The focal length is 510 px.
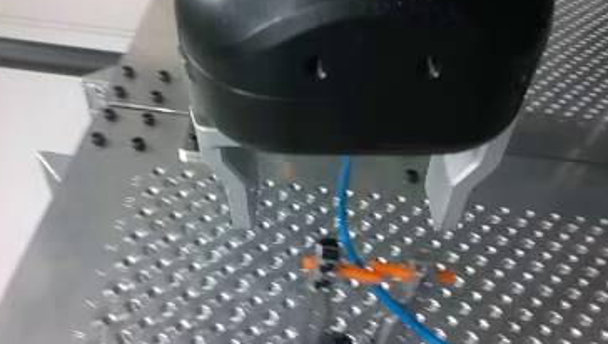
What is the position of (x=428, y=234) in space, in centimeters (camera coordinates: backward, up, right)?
(-35.9, -4.5, 8.8)

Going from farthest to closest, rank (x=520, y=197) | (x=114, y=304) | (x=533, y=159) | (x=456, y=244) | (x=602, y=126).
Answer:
(x=602, y=126) → (x=533, y=159) → (x=520, y=197) → (x=456, y=244) → (x=114, y=304)

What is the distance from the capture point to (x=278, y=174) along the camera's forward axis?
385mm

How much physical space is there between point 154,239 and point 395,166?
0.194 m

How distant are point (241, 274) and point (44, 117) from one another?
122.2 centimetres

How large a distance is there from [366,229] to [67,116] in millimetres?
1213

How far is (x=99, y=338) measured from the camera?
27.6 centimetres

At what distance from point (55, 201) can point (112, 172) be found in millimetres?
42

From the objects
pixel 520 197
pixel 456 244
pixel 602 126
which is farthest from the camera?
pixel 602 126

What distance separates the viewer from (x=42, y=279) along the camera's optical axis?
0.976ft

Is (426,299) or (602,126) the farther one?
(602,126)

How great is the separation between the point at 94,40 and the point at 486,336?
1.678 m

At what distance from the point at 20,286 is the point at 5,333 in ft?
0.096

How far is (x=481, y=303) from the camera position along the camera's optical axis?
322 mm

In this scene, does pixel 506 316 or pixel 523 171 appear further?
pixel 523 171

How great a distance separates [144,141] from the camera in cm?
39.3

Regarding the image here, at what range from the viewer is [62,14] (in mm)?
1680

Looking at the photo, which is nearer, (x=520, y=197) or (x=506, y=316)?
(x=506, y=316)

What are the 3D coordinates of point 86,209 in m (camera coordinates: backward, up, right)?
(-0.338, -0.025, -0.145)

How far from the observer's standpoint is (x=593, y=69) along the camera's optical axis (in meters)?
0.562

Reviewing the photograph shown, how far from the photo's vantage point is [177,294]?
300mm

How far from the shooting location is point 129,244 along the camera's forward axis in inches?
12.70

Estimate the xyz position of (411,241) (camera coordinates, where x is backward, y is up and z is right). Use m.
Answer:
(-0.354, -0.049, 0.076)
